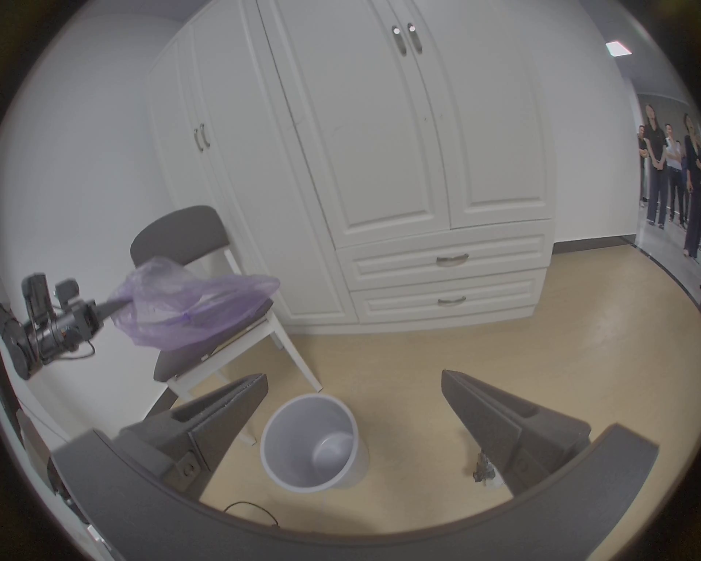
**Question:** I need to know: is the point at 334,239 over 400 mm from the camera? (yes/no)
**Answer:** Yes.

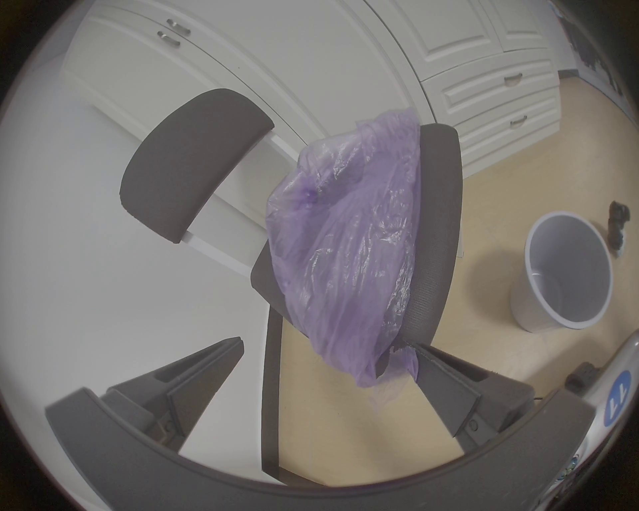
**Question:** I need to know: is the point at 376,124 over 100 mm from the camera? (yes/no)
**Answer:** Yes.

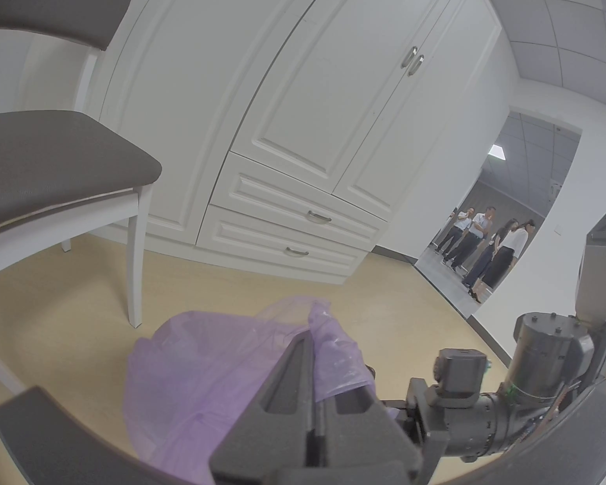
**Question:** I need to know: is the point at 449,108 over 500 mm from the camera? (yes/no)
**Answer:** Yes.

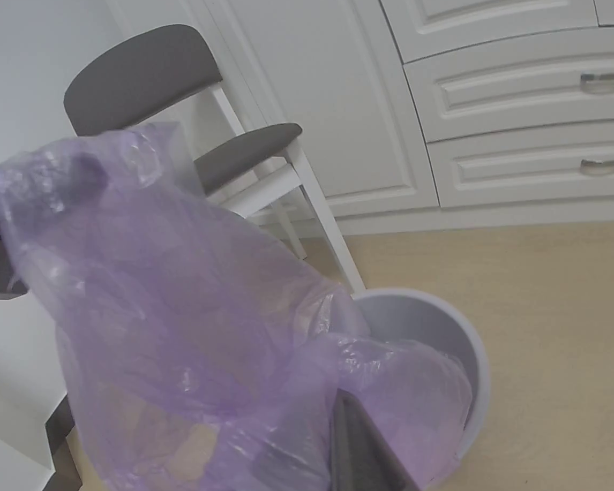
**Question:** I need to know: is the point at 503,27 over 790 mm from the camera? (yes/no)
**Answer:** No.

